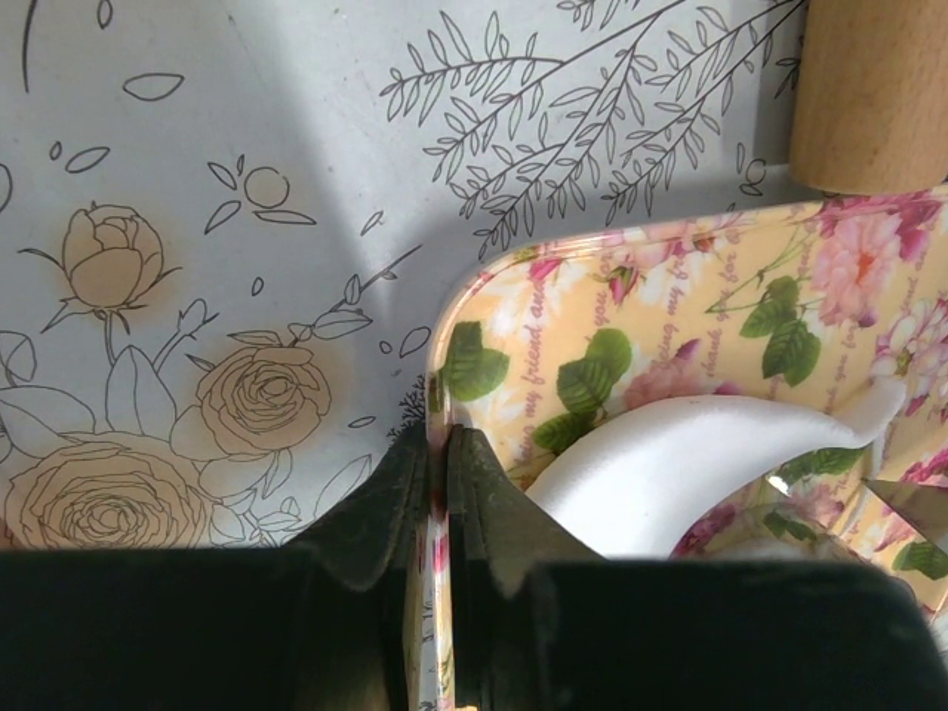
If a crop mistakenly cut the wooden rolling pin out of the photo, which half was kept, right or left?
left
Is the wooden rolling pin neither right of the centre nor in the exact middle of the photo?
no
